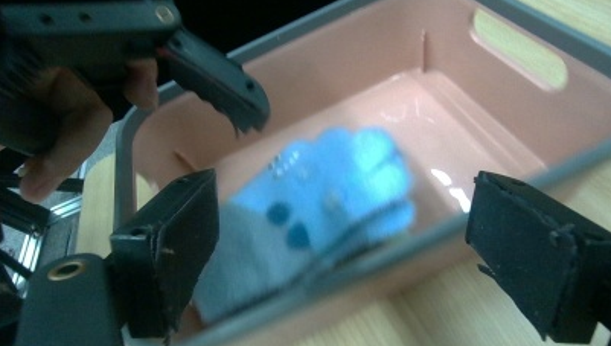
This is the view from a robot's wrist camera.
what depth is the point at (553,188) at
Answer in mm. It's about 136 millimeters away.
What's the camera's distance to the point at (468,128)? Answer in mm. It's about 256 millimeters away.
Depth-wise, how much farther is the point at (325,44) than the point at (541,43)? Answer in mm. The point at (325,44) sits 78 millimeters further back.
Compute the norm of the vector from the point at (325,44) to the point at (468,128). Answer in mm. 131 millimeters
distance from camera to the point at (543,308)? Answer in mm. The point at (543,308) sits about 67 millimeters away.
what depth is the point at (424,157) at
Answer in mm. Looks like 253 millimeters.
